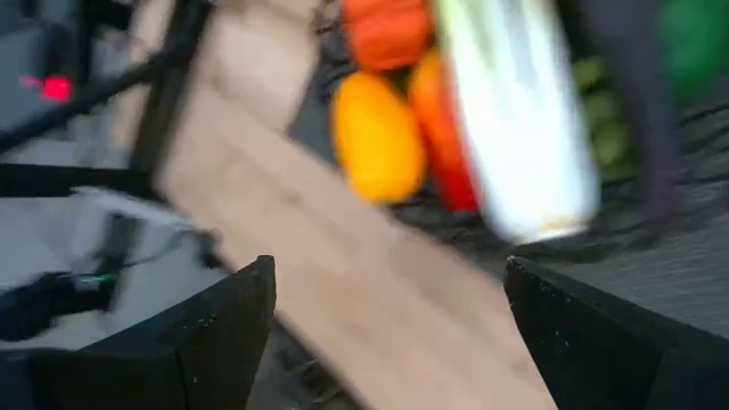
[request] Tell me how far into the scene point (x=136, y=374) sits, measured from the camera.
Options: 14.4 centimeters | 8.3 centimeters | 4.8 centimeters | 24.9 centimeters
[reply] 4.8 centimeters
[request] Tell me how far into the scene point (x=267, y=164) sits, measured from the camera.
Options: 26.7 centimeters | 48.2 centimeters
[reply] 48.2 centimeters
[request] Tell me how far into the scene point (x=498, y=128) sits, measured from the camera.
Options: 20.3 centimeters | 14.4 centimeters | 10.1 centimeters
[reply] 20.3 centimeters
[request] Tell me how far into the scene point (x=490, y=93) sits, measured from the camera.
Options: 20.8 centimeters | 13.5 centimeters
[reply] 20.8 centimeters
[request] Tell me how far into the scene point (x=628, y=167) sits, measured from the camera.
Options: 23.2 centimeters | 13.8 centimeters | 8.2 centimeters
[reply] 23.2 centimeters
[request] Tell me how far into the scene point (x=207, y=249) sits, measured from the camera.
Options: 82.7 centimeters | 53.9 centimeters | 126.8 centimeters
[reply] 53.9 centimeters
